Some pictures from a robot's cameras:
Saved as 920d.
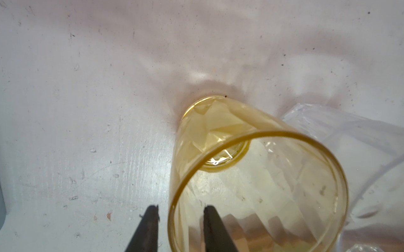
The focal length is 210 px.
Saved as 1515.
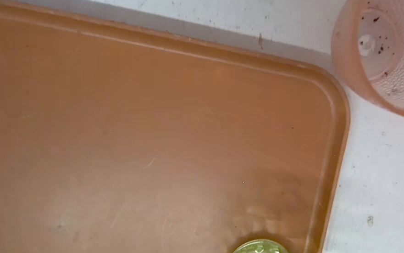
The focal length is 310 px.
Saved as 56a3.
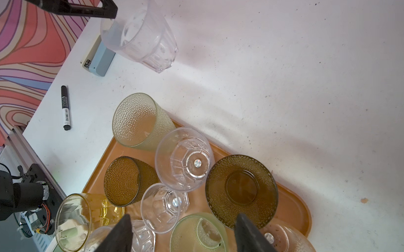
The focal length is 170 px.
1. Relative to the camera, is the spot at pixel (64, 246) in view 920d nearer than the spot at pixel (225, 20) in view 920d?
no
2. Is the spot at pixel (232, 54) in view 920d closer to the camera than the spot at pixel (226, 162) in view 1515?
yes
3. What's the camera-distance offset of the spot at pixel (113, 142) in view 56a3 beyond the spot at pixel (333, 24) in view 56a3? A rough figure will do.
5 cm
